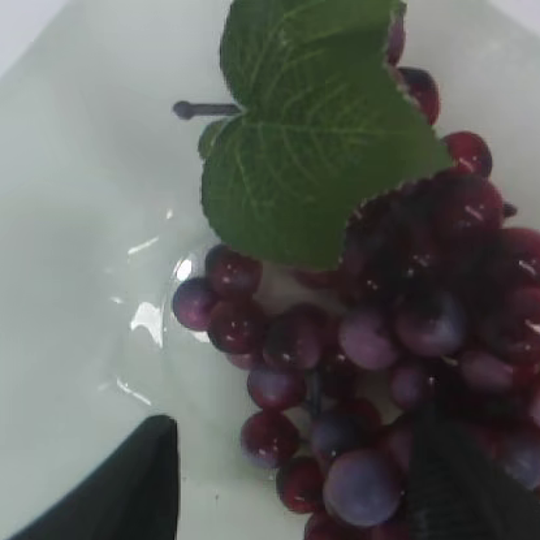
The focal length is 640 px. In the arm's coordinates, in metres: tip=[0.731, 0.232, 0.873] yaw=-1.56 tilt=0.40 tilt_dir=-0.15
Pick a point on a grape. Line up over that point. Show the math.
Grape: at (363, 491)
Going straight down, the gripper lands at: (275, 400)
Offset right in the image ≈ 0.020 m
Offset up in the image ≈ -0.016 m
Image right, in the arm's axes = (cos(yaw), sin(yaw)) = (cos(-1.56), sin(-1.56)) = (0.011, -1.000)
Image up, in the arm's axes = (-sin(yaw), cos(yaw)) = (1.000, 0.011)
Move = offset right * image right + offset up * image up = 0.020 * (0.011, -1.000) + (-0.016) * (1.000, 0.011) = (-0.016, -0.020) m
Target = tip + move = (0.731, 0.232) + (-0.016, -0.020) = (0.715, 0.212) m
Length of the move = sqrt((-0.016)^2 + (-0.020)^2) = 0.026 m
Lined up already (within 0.02 m)? 0.026 >= 0.02, so no
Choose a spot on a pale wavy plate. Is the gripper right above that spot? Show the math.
Pale wavy plate: at (51, 227)
Going straight down, the gripper lands at: (275, 400)
Offset right in the image ≈ -0.070 m
Offset up in the image ≈ 0.053 m
Image right, in the arm's axes = (cos(yaw), sin(yaw)) = (cos(-1.56), sin(-1.56)) = (0.011, -1.000)
Image up, in the arm's axes = (-sin(yaw), cos(yaw)) = (1.000, 0.011)
Move = offset right * image right + offset up * image up = -0.070 * (0.011, -1.000) + 0.053 * (1.000, 0.011) = (0.052, 0.071) m
Target = tip + move = (0.731, 0.232) + (0.052, 0.071) = (0.783, 0.303) m
Length of the move = sqrt(0.052^2 + 0.071^2) = 0.088 m
Lined up (within 0.02 m)? 0.088 >= 0.02, so no
